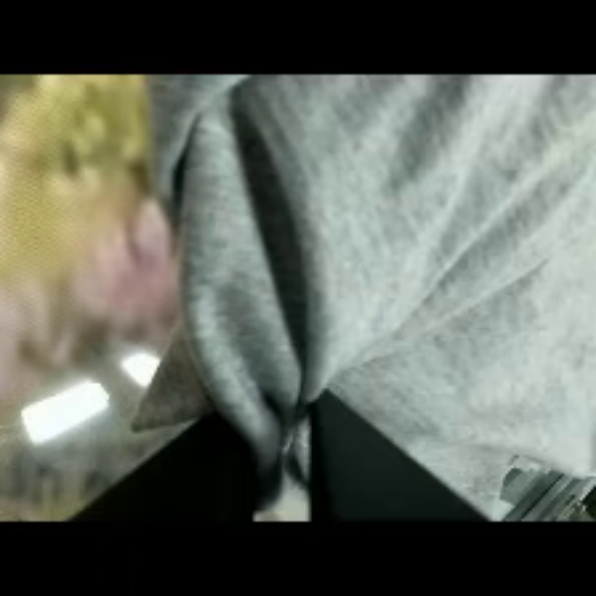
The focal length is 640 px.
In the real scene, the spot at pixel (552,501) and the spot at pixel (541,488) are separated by 46 millimetres, point to point.
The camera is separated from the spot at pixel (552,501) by 525 millimetres.
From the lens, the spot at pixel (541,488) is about 490 millimetres away.
